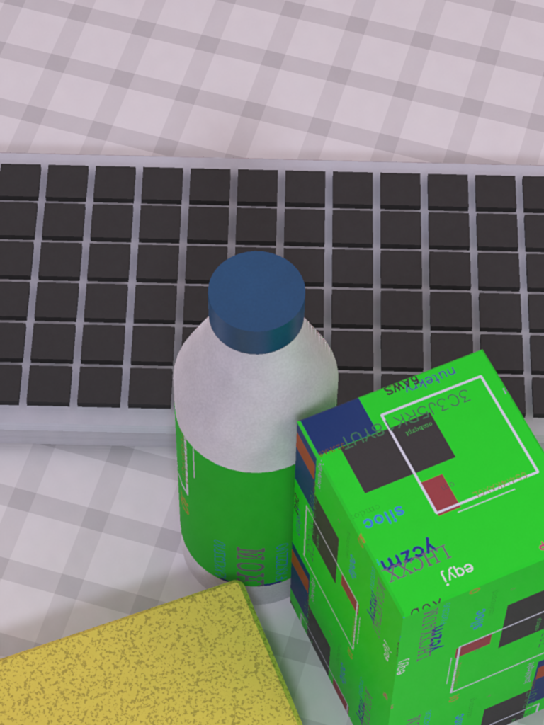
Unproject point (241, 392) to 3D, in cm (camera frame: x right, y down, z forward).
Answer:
(-0.9, 0.9, 71.2)

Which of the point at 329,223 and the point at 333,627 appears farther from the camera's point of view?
the point at 329,223

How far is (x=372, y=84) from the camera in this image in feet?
3.117

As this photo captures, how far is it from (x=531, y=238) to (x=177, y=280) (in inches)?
5.52

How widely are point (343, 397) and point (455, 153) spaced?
139mm

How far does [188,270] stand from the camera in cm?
87.8

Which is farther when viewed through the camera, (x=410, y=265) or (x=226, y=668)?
(x=410, y=265)

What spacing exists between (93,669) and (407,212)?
0.234 meters

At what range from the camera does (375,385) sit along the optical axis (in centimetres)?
85.4

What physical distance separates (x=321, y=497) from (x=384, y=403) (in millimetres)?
36

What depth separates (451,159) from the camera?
929 millimetres

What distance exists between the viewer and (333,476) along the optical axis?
0.700 m

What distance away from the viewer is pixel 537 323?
34.11 inches

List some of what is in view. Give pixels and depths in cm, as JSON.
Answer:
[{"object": "bottle", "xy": [246, 423], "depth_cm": 71.8}]

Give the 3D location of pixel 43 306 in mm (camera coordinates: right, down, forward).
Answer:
(-88, -21, 868)

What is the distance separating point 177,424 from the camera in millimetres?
749

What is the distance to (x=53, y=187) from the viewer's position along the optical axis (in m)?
0.898

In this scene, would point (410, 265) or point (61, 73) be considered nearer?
point (410, 265)
